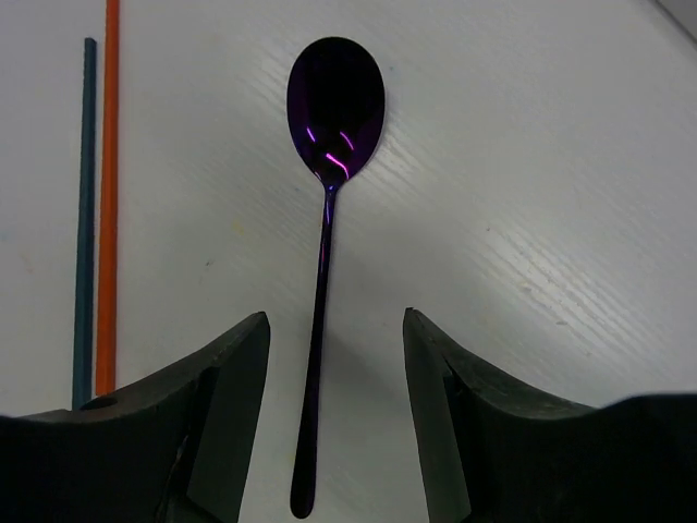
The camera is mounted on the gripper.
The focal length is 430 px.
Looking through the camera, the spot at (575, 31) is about 0.17 meters away.
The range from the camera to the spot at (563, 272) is 0.18 meters.
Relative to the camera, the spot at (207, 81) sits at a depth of 0.19 meters.
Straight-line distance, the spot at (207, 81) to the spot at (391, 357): 0.15 meters.
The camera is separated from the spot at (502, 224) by 0.18 meters.
